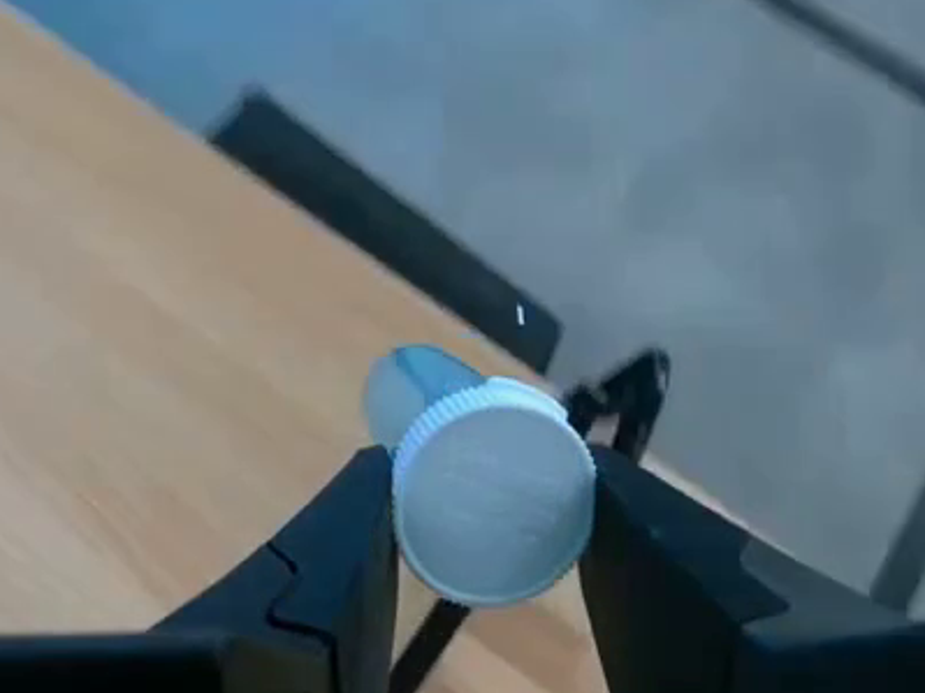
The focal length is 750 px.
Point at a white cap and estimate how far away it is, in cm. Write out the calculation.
Pixel: (494, 471)
Endpoints: (392, 492), (594, 492)
Span in the image = 594 - 392 = 202 px
Physical span ~ 2.5 cm
Distance = focal length * physical span / span in the image = 750 * 2.5 / 202 = 9.3 cm
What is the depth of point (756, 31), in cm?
153.4
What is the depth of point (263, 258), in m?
0.296
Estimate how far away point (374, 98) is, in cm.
141.3
